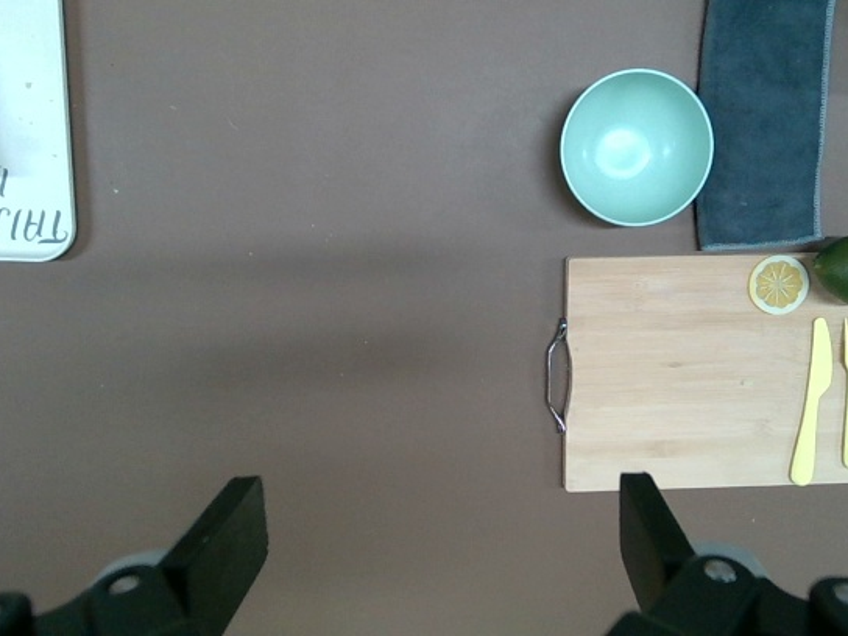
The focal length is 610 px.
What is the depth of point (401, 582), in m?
0.62
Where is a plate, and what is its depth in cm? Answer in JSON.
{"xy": [28, 190], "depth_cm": 55.0}
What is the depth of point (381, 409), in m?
0.59
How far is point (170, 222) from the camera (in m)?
0.56
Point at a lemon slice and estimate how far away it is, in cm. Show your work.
Position in the image: (780, 278)
Endpoints: (749, 285), (808, 285)
Span in the image = 808 - 749 = 59 px
Actual span ≈ 5.8 cm
Distance from the camera = focal length × actual span / span in the image = 610 × 5.8 / 59 = 60.0 cm
